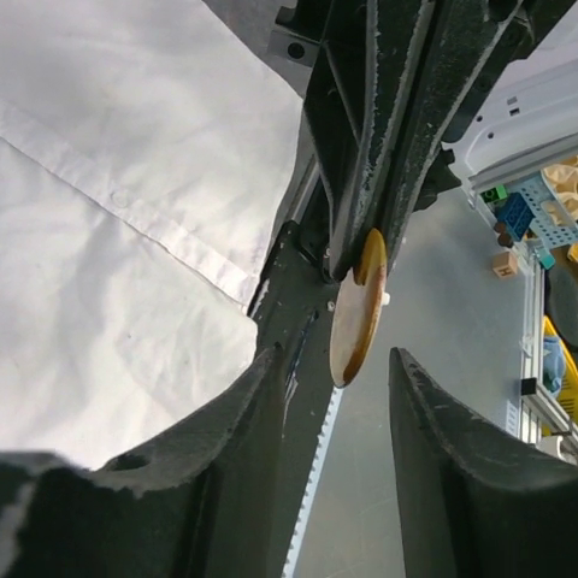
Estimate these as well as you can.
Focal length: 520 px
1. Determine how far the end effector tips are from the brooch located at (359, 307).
approx. 16 millimeters
